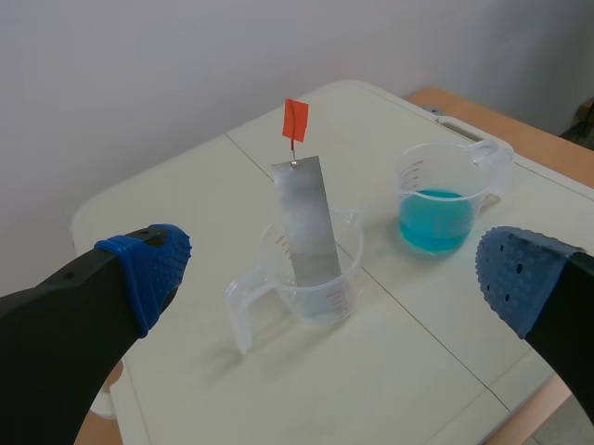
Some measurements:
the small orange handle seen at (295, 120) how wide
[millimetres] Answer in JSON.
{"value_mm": 20}

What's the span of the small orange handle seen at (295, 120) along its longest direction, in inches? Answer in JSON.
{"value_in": 1.4}

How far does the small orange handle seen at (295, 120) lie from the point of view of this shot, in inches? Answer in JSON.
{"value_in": 12.2}

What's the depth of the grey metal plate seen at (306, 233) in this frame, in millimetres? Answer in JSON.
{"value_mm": 347}

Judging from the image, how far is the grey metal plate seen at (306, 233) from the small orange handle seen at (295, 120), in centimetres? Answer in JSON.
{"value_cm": 10.4}

